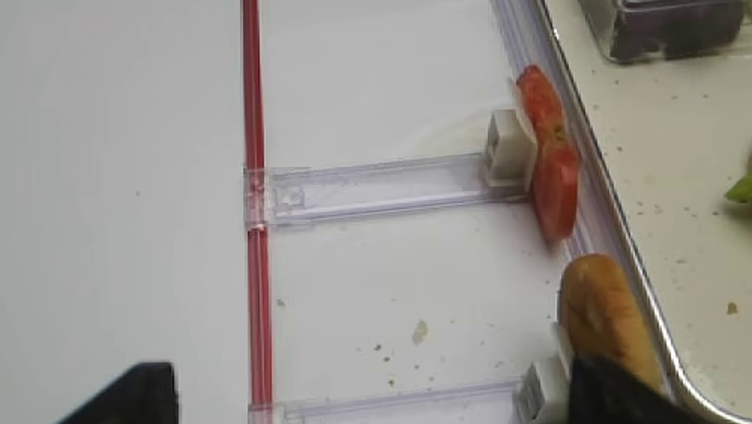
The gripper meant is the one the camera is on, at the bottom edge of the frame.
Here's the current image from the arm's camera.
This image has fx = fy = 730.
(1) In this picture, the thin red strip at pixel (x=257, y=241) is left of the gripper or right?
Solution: Left.
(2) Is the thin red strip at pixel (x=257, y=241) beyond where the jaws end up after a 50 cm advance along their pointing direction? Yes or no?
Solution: No.
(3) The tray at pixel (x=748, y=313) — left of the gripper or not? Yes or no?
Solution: No.
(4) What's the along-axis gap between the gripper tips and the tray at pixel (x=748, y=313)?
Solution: Roughly 20 cm.
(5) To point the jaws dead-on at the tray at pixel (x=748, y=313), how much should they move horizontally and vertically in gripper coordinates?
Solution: 18 cm to the right / 9 cm down.
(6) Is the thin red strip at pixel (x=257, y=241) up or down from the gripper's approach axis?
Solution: Down.
